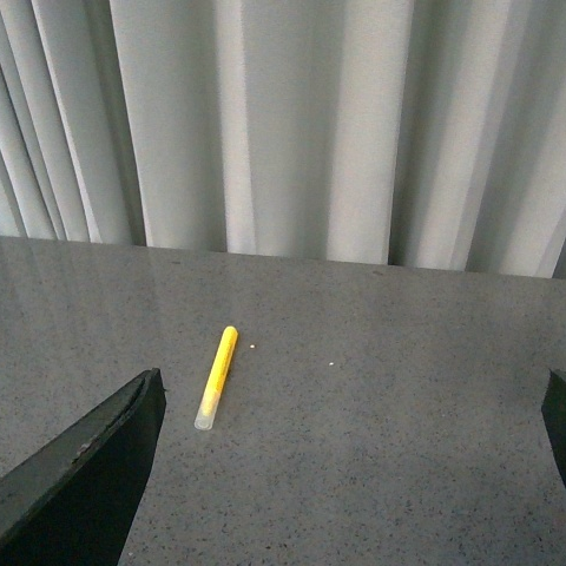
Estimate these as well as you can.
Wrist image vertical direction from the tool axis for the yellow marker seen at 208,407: down
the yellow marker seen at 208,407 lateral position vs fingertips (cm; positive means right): -9.6
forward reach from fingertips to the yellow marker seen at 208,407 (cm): 23.1
